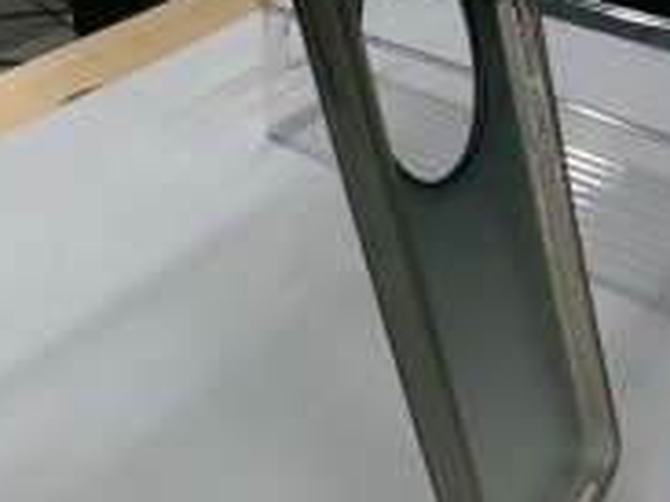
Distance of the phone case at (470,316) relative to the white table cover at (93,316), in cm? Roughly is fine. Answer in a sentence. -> Going straight from the white table cover at (93,316) to the phone case at (470,316) covers 18 centimeters.
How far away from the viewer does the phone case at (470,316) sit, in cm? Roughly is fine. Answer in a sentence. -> Relative to the camera, the phone case at (470,316) sits at a depth of 19 centimeters.
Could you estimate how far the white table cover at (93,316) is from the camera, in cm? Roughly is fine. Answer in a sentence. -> The camera is separated from the white table cover at (93,316) by 32 centimeters.
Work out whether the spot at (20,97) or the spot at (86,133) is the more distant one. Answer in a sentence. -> Of the spot at (20,97) and the spot at (86,133), the one sitting further away is the spot at (20,97).
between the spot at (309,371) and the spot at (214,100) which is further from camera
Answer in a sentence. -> When the spot at (309,371) and the spot at (214,100) are compared by camera distance, the farther is the spot at (214,100).
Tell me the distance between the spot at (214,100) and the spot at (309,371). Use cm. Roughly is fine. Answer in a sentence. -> The distance separating the spot at (214,100) and the spot at (309,371) is roughly 21 centimeters.
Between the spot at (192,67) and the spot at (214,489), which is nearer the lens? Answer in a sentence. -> For the spot at (214,489) versus the spot at (192,67), closer to the camera is the spot at (214,489).
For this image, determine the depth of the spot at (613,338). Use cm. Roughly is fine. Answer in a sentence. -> Looking through the camera, the spot at (613,338) is about 33 centimeters away.
